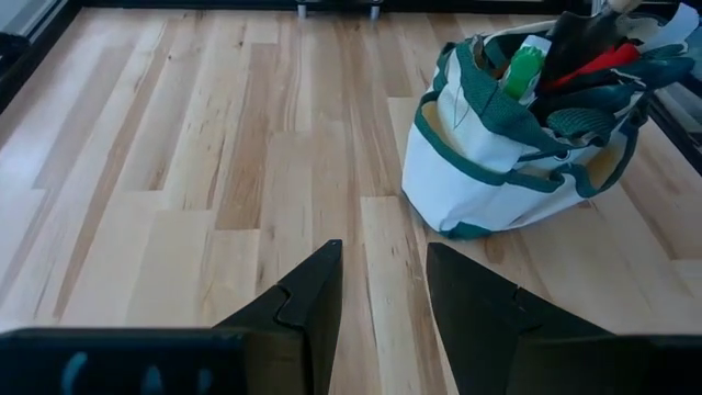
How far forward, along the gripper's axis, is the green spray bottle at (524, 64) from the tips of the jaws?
Something like 9.6cm.

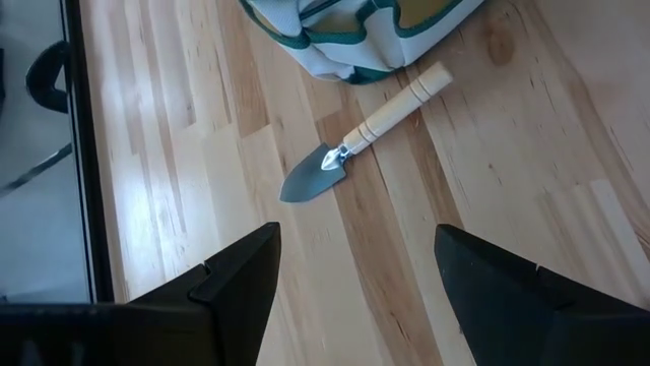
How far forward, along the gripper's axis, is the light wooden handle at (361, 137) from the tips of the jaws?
Something like 15.8cm.

